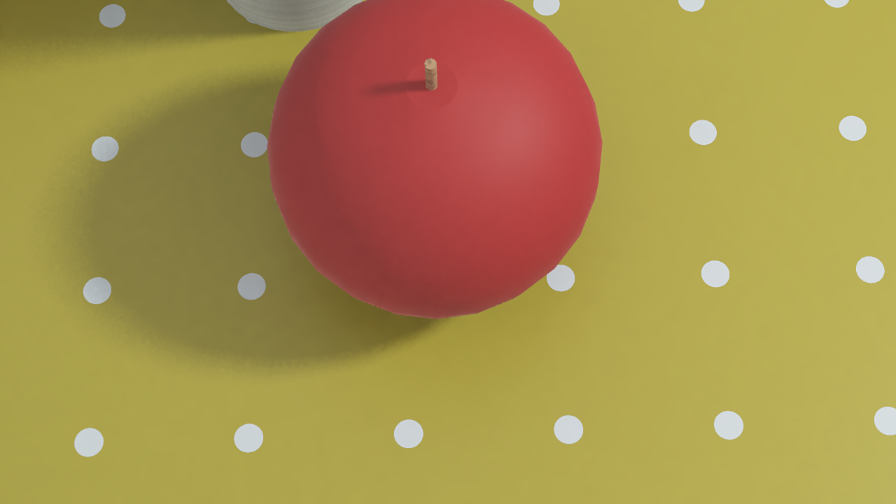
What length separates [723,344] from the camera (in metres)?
0.388

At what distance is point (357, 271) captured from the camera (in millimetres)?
346

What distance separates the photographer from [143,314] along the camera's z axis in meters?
0.393

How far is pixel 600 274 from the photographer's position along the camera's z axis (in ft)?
1.296

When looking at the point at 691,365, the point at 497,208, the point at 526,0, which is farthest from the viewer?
the point at 526,0

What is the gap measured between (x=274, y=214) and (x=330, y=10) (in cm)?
5.7

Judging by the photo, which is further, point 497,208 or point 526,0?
point 526,0

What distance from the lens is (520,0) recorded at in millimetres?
422

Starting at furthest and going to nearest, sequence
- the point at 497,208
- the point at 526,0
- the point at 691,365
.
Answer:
the point at 526,0 > the point at 691,365 > the point at 497,208

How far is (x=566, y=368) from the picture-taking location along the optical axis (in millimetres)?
387

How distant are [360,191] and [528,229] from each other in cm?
3.8

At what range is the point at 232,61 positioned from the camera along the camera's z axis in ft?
1.367

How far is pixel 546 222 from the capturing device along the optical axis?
13.48 inches

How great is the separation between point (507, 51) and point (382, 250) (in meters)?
0.052

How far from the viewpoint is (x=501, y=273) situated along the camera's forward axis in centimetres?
34.5

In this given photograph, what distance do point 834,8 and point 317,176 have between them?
0.537 feet

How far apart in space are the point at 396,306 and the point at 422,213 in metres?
0.031

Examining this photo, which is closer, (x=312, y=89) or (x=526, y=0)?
(x=312, y=89)

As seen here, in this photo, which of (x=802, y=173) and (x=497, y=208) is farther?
(x=802, y=173)

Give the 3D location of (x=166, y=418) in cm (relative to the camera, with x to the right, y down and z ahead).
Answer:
(-7.0, 4.1, 38.4)

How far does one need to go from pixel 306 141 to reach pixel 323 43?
0.081 ft

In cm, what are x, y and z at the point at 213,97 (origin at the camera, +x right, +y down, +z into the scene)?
(-6.3, -4.1, 41.3)

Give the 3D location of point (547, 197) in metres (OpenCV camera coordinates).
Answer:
(0.022, -0.012, 0.339)
